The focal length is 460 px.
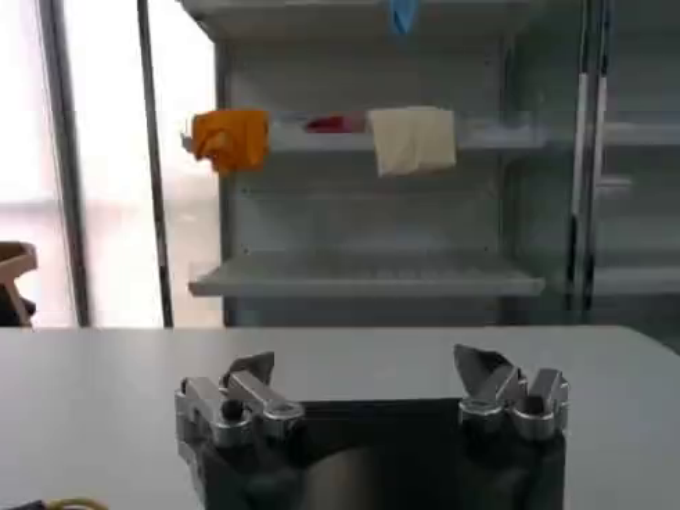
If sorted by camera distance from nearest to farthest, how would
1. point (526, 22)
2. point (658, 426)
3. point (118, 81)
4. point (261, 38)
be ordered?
point (658, 426), point (526, 22), point (261, 38), point (118, 81)

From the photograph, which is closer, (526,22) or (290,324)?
(526,22)

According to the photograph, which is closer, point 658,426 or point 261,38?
point 658,426

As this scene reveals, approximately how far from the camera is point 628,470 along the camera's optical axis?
0.305 metres

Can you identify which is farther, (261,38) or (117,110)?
(117,110)

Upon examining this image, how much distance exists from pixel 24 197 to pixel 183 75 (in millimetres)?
830

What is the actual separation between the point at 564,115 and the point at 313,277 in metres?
0.709

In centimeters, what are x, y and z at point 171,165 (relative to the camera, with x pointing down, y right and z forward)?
(-33.3, -63.2, 174.6)

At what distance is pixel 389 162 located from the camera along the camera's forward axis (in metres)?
1.104

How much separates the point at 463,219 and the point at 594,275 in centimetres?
47.3

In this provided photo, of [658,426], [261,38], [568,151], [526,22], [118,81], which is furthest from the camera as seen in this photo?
[118,81]

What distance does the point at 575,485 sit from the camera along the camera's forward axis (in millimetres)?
291

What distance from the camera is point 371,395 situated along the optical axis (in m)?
0.423

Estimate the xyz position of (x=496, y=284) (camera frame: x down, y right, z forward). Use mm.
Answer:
(74, 390, 1128)

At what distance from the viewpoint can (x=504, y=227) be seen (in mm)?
1454

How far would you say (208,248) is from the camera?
1.759 m

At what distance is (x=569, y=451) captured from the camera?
329mm

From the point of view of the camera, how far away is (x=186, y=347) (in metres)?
0.563

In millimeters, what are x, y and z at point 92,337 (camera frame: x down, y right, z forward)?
(108, -325, 610)

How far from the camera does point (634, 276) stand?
43.68 inches

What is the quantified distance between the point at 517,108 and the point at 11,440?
1424 millimetres

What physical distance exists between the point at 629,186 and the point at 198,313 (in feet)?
5.013

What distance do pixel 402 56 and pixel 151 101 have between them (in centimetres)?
78.7
